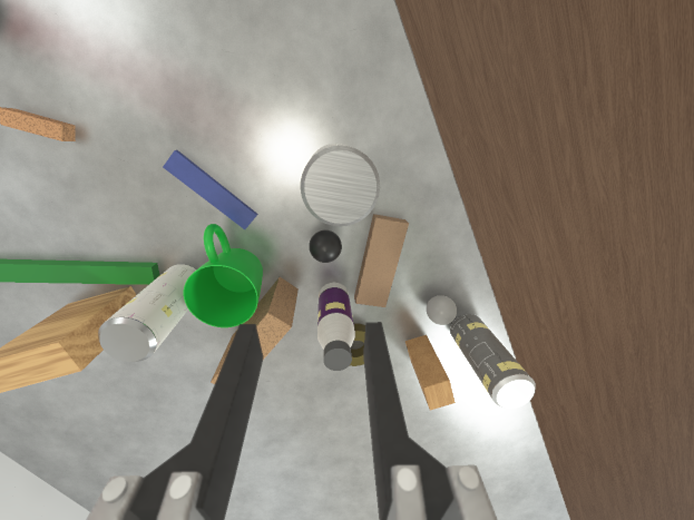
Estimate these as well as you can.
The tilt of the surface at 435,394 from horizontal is 0°.
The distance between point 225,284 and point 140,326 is 136 mm.
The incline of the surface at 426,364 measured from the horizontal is 90°.
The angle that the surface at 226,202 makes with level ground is 1°.
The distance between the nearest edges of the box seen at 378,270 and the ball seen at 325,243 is 35 mm.
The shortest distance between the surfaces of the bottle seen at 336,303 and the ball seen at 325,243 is 43 mm.
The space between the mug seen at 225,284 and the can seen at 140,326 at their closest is 7 mm.
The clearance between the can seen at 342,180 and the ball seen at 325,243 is 31 mm.
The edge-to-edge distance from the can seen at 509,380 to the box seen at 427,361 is 36 mm.
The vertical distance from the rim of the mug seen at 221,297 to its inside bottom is 71 mm.
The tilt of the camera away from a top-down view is 23°.
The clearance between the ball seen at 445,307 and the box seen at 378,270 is 61 mm.
